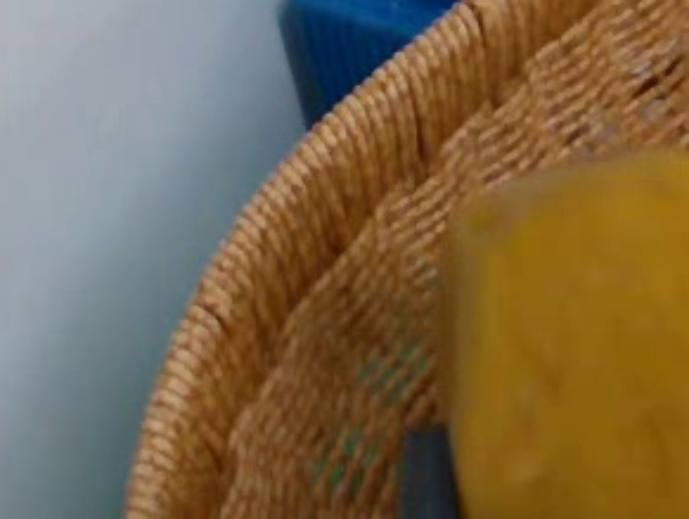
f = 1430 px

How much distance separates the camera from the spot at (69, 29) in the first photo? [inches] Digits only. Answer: 17.0
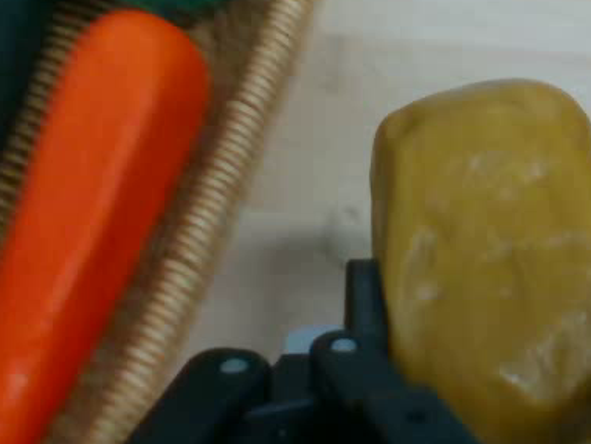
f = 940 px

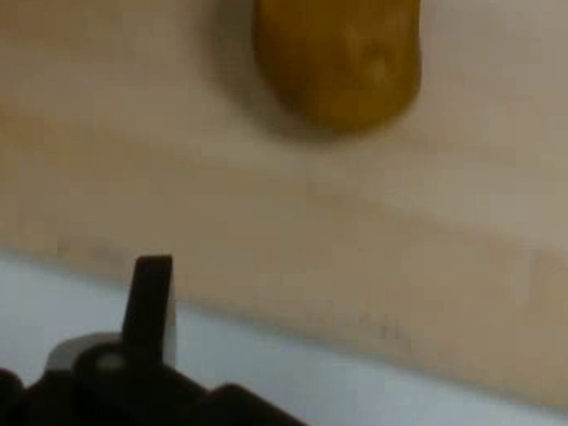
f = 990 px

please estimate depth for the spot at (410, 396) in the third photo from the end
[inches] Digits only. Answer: 11.9
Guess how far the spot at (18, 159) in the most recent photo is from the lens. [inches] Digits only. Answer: 11.9
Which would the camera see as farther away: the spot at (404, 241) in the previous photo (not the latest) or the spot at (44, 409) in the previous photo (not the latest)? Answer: spot at (44, 409) in the previous photo (not the latest)
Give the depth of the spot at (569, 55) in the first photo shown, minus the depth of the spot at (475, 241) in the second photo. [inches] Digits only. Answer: 5.5
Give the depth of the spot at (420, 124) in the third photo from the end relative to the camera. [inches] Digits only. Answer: 11.6
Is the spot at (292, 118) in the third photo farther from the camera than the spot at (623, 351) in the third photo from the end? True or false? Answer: True.
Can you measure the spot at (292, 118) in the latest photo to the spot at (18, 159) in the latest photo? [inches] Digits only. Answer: 3.4
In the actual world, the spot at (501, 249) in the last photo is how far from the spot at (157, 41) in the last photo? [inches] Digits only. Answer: 5.0
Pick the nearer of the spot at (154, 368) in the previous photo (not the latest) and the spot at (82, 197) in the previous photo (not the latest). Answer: spot at (154, 368) in the previous photo (not the latest)
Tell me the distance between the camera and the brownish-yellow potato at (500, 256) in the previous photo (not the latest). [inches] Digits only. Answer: 6.6
